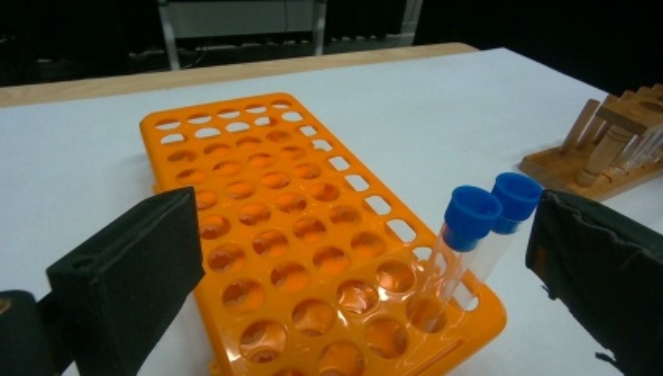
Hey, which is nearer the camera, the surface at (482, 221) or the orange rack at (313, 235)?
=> The surface at (482, 221).
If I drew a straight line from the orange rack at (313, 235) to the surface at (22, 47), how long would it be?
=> 78.2 inches.
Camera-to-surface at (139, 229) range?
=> 2.6 inches.
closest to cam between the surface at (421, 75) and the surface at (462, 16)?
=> The surface at (421, 75).
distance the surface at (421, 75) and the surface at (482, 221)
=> 17.1 inches.
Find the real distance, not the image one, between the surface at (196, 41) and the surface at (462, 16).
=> 59.2 inches.
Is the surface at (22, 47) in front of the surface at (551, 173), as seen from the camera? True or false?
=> False.
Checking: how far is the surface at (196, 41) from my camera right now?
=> 79.4 inches.
